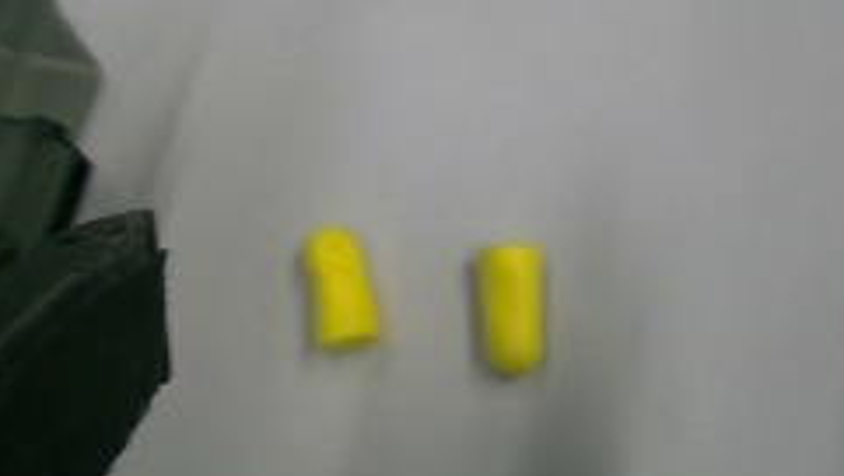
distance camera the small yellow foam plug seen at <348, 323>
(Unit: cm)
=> Looks like 14.3 centimetres.
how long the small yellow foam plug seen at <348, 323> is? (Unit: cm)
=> Estimated 2.4 centimetres.
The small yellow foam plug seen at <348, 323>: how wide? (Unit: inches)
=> It's about 0.4 inches across.
